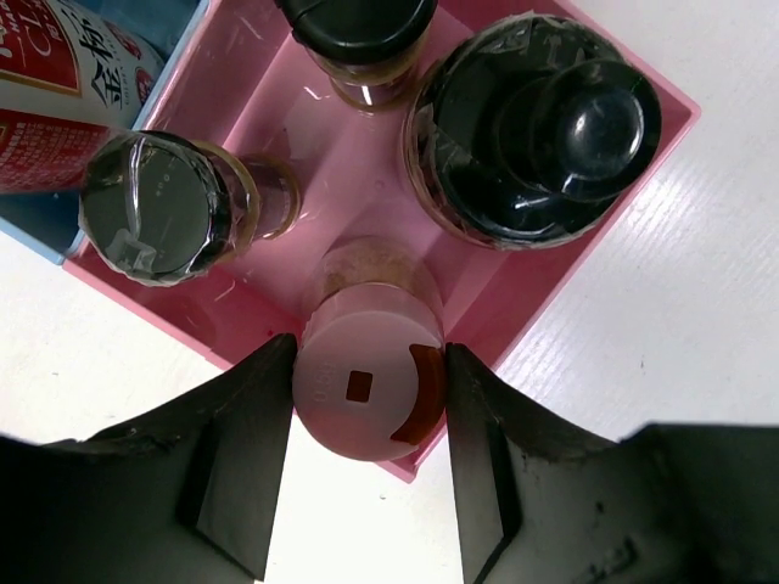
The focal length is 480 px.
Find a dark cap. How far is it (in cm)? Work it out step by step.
Pixel: (347, 31)
Edges: (293, 32), (422, 32)
Apparent span = 422 - 293 = 129 px
True span ≈ 3.2 cm
Depth = focal length × true span / apparent span = 480 × 3.2 / 129 = 11.9 cm
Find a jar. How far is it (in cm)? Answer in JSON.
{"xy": [174, 206], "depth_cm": 12.5}
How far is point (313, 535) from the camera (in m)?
0.094
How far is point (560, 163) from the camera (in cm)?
8.6
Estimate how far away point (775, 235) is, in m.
0.235
